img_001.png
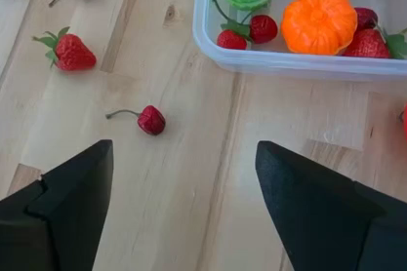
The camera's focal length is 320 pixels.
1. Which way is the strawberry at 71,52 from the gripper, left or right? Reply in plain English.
Left!
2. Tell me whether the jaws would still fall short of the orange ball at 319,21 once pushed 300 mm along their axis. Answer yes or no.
No
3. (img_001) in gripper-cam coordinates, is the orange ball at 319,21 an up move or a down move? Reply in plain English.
Go up to aim at the orange ball at 319,21.
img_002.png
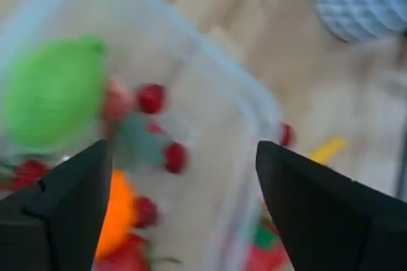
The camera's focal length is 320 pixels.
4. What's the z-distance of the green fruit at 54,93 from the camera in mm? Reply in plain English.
165 mm, roughly.
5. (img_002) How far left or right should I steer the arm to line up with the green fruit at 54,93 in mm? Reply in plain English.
For the green fruit at 54,93: 64 mm left.
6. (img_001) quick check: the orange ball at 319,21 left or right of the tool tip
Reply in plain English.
Right, as far as I can tell.
